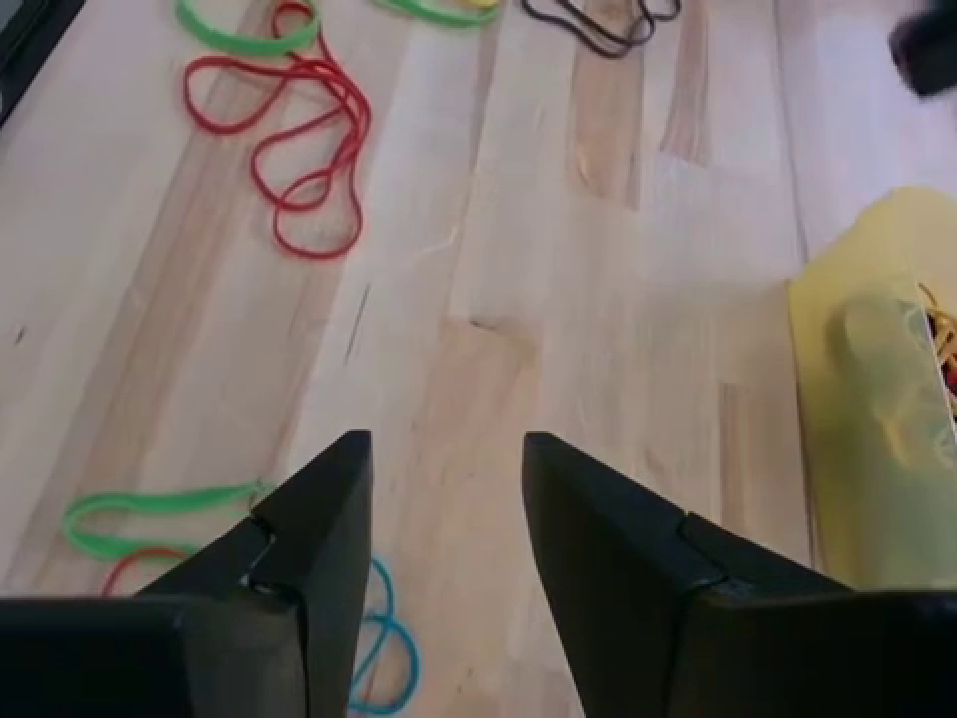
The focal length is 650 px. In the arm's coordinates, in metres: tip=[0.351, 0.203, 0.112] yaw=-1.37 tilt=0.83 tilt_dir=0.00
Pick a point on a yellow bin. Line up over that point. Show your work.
Yellow bin: at (898, 531)
Spot straight below the gripper: (356, 566)
Offset right in the image ≈ 0.201 m
Offset up in the image ≈ 0.013 m
Image right, in the arm's axes = (cos(yaw), sin(yaw)) = (cos(-1.37), sin(-1.37)) = (0.199, -0.980)
Image up, in the arm's axes = (-sin(yaw), cos(yaw)) = (0.980, 0.199)
Move = offset right * image right + offset up * image up = 0.201 * (0.199, -0.980) + 0.013 * (0.980, 0.199) = (0.053, -0.194) m
Target = tip + move = (0.351, 0.203) + (0.053, -0.194) = (0.404, 0.009) m
Length of the move = sqrt(0.053^2 + (-0.194)^2) = 0.201 m
Lined up already (within 0.02 m)? 0.201 >= 0.02, so no
